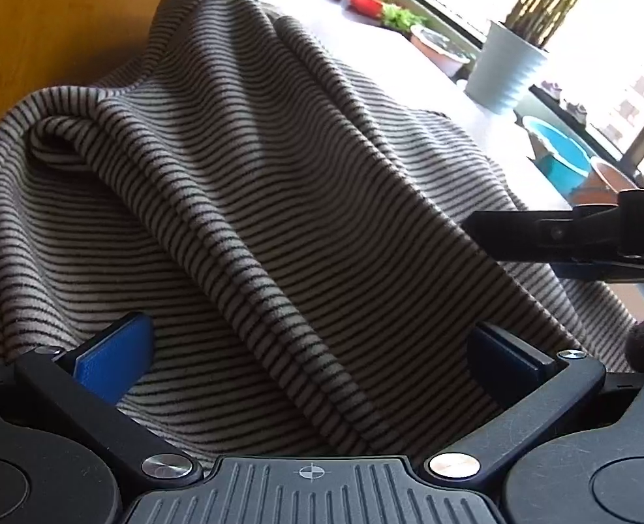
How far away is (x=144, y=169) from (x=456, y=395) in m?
0.12

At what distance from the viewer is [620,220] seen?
128mm

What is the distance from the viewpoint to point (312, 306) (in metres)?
0.15

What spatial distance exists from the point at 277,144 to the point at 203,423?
102 millimetres

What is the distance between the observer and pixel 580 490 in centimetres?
5.5

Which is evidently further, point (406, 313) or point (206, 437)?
point (406, 313)

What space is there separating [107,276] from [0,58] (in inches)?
7.08

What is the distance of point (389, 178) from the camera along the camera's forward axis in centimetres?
15.9

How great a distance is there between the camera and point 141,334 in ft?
0.41

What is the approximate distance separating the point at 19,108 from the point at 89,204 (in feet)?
0.16

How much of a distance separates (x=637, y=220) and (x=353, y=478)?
0.11 metres

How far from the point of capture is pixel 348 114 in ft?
0.59

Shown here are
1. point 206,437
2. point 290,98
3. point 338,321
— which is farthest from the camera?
point 290,98

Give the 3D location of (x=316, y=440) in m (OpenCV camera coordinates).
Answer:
(-0.001, 0.051, 0.135)

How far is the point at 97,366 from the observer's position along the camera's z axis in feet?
0.34

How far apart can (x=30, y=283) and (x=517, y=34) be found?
6.922ft

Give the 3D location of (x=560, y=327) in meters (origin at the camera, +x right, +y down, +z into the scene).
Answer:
(0.077, 0.023, 0.144)

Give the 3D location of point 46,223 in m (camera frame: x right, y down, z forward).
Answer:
(-0.093, -0.011, 0.146)

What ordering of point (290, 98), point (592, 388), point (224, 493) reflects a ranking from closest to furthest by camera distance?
1. point (224, 493)
2. point (592, 388)
3. point (290, 98)

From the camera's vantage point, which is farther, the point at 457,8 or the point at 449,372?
the point at 457,8

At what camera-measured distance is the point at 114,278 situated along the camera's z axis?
0.478ft

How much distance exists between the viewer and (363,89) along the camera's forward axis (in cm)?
21.4

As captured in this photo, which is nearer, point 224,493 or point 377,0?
point 224,493
